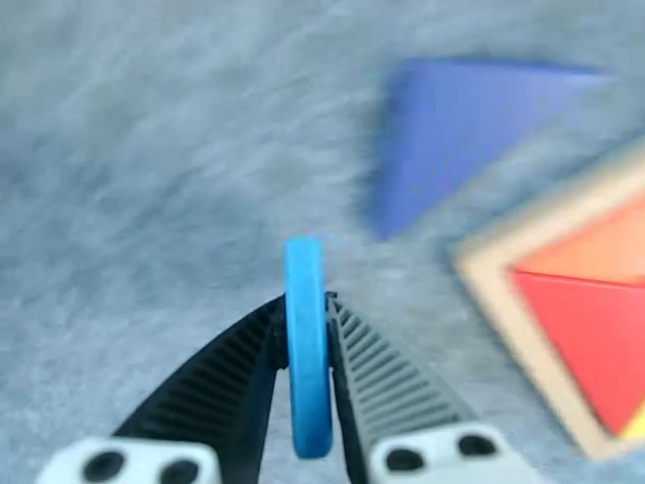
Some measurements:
Check if the spot at pixel 61,145 is closer to camera than the spot at pixel 567,422. (Y/N) Answer: Y
Is it more than 0.3 meters from the camera to the spot at pixel 577,438? (Y/N) Answer: N
Is the spot at pixel 621,112 less than 0.2 meters out from the lens? (Y/N) Answer: Y
Could you estimate how far the spot at pixel 528,196 is from the camera? Answer: The spot at pixel 528,196 lies at roughly 0.128 meters from the camera.
Which is further into the scene, the spot at pixel 57,377 or the spot at pixel 361,338? Answer: Of the spot at pixel 57,377 and the spot at pixel 361,338, the more distant from the viewpoint is the spot at pixel 57,377.
